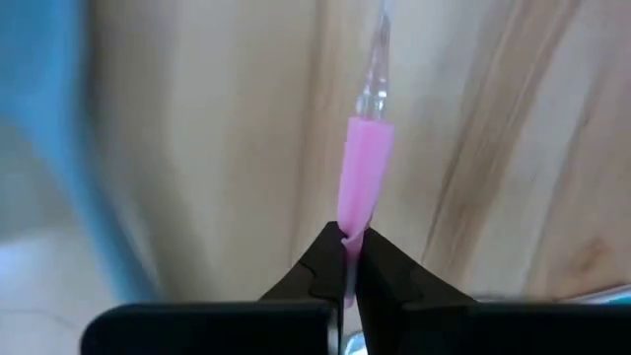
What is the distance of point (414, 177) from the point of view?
12.3cm

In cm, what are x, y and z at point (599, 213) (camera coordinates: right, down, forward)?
(11.1, 1.3, 12.5)

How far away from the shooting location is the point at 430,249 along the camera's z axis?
5.16 inches

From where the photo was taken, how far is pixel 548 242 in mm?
129

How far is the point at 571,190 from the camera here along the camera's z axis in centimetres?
12.3

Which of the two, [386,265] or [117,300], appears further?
[117,300]

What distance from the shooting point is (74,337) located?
0.485 ft

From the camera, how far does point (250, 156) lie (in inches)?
4.82

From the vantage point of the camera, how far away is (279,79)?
11.4cm

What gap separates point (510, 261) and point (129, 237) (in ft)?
0.52

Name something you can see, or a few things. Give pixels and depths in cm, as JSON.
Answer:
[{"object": "pink handle", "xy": [364, 177], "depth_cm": 9.3}]

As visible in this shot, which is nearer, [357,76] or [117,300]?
[357,76]

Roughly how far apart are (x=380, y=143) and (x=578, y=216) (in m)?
0.10

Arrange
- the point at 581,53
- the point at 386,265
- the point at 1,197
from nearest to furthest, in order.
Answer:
the point at 386,265, the point at 581,53, the point at 1,197

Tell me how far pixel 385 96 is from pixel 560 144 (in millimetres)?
68

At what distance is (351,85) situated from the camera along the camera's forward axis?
4.50 inches

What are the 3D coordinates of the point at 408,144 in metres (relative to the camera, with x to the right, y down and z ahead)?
(0.034, -0.014, 0.120)

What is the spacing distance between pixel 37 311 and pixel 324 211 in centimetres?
13.9
